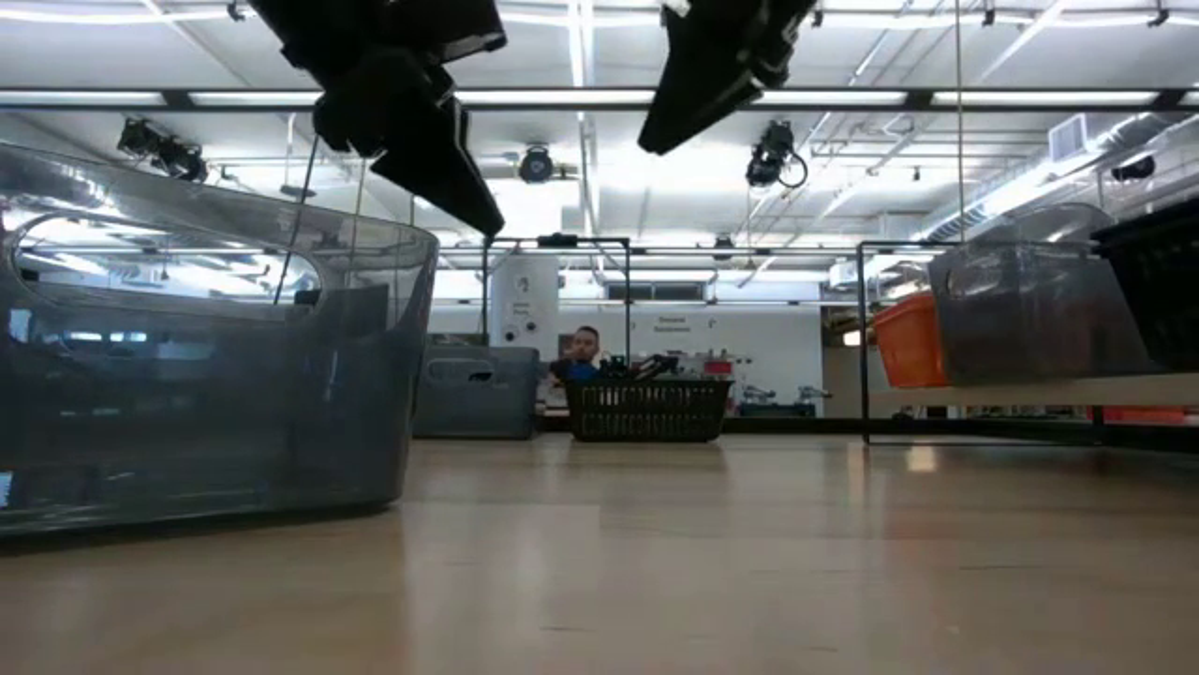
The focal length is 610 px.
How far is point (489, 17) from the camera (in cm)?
33.6
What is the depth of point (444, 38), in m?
0.336
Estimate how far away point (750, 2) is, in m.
0.273
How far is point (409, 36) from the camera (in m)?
0.330
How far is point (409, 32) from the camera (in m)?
0.330
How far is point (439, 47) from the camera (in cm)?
34.4
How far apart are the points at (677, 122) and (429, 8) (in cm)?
15.1
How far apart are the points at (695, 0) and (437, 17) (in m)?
0.144
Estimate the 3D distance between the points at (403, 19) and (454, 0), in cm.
2.9
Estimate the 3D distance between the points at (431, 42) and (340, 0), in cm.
5.0
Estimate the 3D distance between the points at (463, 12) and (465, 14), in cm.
0.1
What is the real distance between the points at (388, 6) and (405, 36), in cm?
1.8
